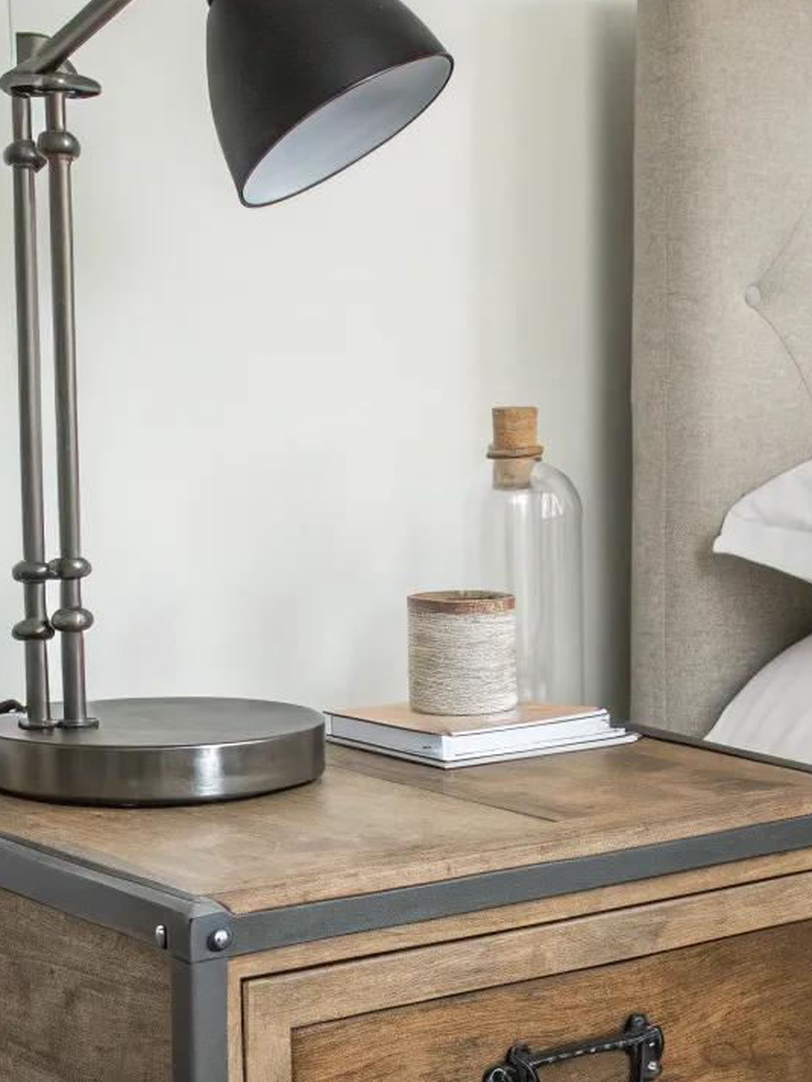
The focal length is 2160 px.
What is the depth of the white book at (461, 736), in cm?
149.8
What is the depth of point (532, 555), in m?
1.70
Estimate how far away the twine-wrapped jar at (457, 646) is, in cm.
149.6
